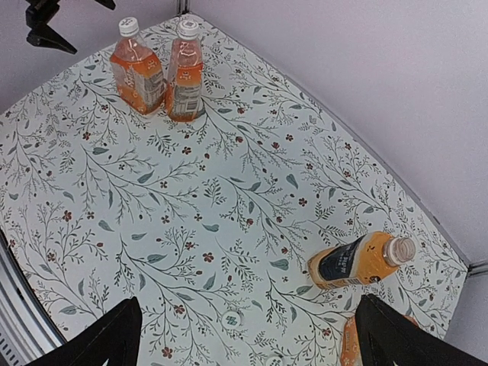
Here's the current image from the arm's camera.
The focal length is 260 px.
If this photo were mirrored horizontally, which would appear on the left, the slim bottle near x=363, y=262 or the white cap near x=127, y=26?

The slim bottle.

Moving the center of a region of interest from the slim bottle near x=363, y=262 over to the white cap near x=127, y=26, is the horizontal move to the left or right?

Left.

